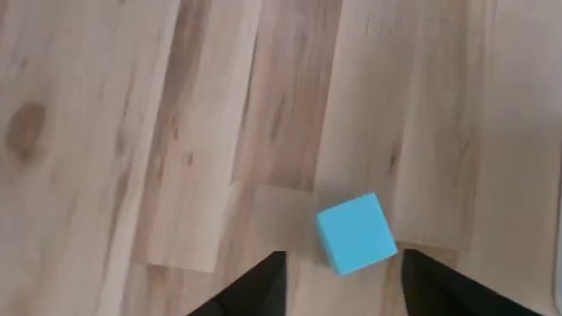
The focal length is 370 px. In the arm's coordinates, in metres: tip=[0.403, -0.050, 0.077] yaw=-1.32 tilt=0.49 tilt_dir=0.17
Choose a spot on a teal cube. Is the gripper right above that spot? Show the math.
Teal cube: pixel (357, 233)
Going straight down, the gripper lands at: (332, 259)
Gap right in the picture ~ 0.011 m
Gap up in the picture ~ 0.013 m
Picture right, in the arm's axes = (cos(yaw), sin(yaw)) = (cos(-1.32), sin(-1.32)) = (0.248, -0.969)
Picture up, in the arm's axes = (-sin(yaw), cos(yaw)) = (0.969, 0.248)
Move = gap right * picture right + gap up * picture up = 0.011 * (0.248, -0.969) + 0.013 * (0.969, 0.248) = (0.015, -0.007) m
Goal = tip + move = (0.403, -0.050) + (0.015, -0.007) = (0.418, -0.057) m
Distance to move = sqrt(0.015**2 + (-0.007)**2) = 0.017 m
Lined up (within 0.02 m)? 0.017 < 0.02, so yes
